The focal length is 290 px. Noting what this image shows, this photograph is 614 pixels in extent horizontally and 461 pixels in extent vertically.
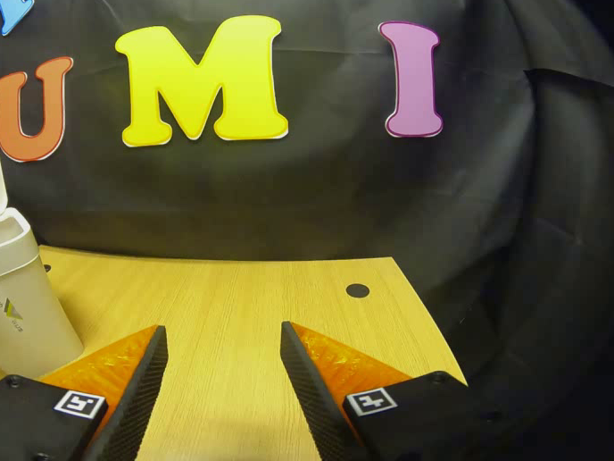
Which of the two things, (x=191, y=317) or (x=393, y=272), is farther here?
(x=393, y=272)

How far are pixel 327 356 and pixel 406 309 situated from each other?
544 millimetres

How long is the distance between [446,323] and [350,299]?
0.557 m

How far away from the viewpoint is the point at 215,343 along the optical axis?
0.468 meters

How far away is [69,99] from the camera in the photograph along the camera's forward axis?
0.406 m

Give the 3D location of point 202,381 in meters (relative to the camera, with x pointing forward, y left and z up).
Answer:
(0.388, 0.149, -0.287)

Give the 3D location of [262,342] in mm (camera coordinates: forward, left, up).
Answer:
(488, 68, -236)

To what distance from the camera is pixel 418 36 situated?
0.468 meters

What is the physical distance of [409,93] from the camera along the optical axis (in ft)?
1.717

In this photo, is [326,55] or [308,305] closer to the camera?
[326,55]

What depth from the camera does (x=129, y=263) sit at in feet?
2.177

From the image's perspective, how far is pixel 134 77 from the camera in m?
0.426

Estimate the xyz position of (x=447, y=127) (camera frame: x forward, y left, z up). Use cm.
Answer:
(57.4, -34.9, 25.1)

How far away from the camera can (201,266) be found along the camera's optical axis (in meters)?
0.687

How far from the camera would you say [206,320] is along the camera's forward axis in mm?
520

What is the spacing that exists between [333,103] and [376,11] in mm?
298

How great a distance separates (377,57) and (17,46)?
905 mm

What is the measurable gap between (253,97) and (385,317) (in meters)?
0.572

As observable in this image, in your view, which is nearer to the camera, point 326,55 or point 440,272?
point 326,55

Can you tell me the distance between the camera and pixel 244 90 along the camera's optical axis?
0.477 meters

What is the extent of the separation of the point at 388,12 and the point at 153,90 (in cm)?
57.6
